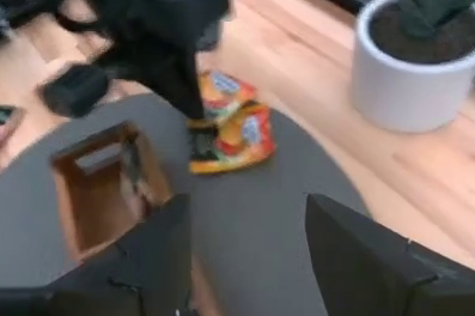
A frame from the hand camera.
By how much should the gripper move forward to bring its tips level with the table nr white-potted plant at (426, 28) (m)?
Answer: 0.193
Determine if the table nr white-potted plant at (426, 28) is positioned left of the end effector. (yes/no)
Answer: no
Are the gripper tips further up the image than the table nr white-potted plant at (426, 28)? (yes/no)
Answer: no
